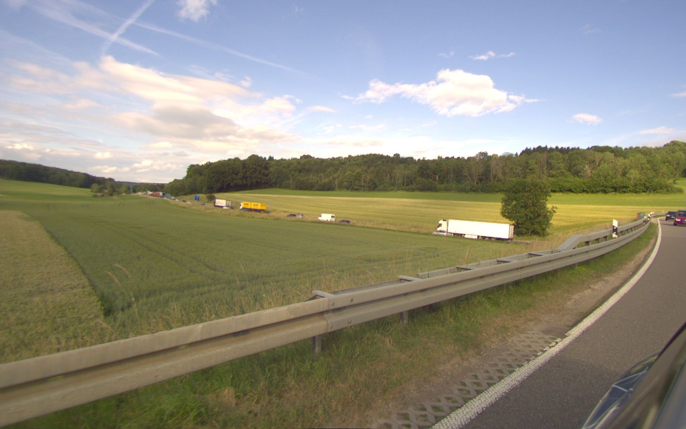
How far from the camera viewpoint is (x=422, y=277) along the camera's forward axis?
31134 mm

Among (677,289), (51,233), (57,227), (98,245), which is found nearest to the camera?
(677,289)

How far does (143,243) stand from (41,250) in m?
9.04

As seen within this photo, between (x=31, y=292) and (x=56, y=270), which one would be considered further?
(x=56, y=270)

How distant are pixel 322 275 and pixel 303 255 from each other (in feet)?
35.3

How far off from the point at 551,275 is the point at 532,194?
269ft

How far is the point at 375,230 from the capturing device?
77627mm

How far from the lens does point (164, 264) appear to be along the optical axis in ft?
97.5

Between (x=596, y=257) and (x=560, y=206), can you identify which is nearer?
(x=596, y=257)

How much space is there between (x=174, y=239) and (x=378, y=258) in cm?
2681

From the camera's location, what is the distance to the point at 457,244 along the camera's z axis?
5919 cm

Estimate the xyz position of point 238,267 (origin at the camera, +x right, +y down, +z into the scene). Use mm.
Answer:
(-9135, 4455, 31072)

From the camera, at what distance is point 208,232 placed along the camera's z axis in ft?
195

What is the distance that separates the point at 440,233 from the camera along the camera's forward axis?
75384mm

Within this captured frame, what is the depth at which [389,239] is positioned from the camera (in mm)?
62244

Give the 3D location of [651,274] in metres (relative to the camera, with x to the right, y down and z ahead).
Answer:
(7.48, 1.38, 8.71)

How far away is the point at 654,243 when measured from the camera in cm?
1682

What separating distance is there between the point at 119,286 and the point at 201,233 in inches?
1383

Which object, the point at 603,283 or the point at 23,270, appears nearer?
the point at 603,283

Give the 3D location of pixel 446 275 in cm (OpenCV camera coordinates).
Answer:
(959, 545, 3307)

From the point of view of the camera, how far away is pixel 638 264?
34.3 feet

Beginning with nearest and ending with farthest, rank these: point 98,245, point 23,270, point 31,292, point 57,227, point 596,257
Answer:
point 596,257
point 31,292
point 23,270
point 98,245
point 57,227

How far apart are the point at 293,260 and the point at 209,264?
26.6 feet
